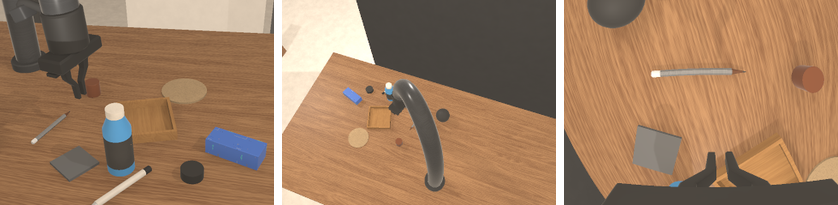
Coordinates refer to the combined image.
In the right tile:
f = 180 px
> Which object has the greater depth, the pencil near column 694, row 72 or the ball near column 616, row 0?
the pencil
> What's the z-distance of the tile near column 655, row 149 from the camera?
239 mm
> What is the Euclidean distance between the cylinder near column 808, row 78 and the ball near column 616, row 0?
221 mm
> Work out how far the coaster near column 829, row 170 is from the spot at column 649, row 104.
313 mm
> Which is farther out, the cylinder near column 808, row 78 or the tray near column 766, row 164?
the tray
